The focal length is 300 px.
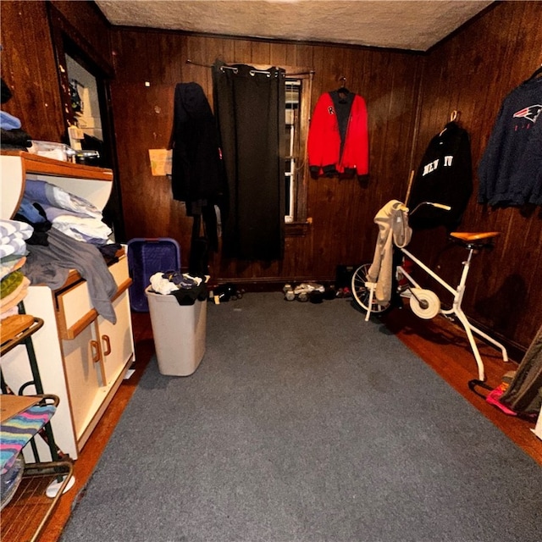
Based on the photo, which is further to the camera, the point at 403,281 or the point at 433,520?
the point at 403,281

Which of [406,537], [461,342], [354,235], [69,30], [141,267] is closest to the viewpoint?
[406,537]

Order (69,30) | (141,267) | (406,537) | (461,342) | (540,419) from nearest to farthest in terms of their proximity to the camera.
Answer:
1. (406,537)
2. (540,419)
3. (69,30)
4. (461,342)
5. (141,267)

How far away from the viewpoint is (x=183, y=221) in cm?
302

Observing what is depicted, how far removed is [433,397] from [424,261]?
1.70 m

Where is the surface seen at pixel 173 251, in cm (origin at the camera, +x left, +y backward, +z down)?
(90, -277, -18)

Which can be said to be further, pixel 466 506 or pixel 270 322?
pixel 270 322

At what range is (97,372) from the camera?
1.52 metres

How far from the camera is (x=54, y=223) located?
4.11ft

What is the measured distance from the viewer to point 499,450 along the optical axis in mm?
1349

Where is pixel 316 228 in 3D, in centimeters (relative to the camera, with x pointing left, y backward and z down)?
(-48, -322, -46)

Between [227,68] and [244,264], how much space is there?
1804 mm

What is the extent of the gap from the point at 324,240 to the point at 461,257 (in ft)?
4.17

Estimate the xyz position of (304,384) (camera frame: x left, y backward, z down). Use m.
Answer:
(-0.20, -1.80, 0.68)

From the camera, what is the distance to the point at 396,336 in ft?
7.83

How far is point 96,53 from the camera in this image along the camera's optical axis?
226cm

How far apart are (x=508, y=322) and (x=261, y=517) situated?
2.10 meters

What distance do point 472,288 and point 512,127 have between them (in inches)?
46.4

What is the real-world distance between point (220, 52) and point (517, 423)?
3.40 metres

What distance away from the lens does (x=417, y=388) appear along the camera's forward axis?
69.6 inches

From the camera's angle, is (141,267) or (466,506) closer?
(466,506)

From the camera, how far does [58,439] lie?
4.00 feet

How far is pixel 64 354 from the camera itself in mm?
1201
